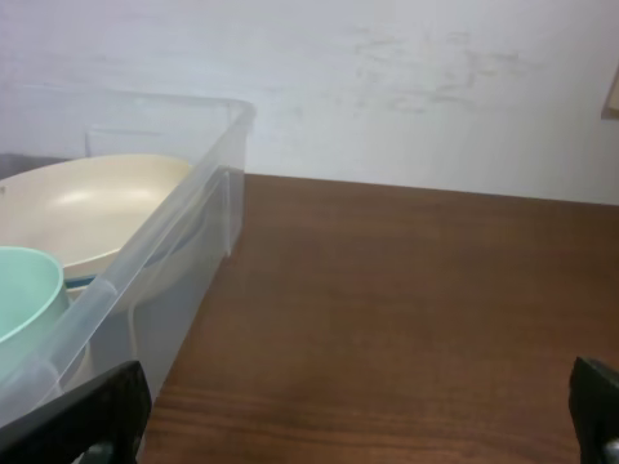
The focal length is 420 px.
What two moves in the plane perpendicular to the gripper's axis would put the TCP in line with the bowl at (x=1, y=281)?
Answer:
left by 15.9 centimetres, down by 2.8 centimetres
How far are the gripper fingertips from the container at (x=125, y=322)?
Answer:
17.0 centimetres
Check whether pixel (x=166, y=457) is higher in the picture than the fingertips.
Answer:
no
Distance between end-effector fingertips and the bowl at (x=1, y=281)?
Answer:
18.4 centimetres
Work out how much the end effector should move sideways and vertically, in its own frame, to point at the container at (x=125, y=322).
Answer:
left by 11.8 centimetres, down by 6.3 centimetres
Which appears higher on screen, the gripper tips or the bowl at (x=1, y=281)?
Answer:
the bowl at (x=1, y=281)
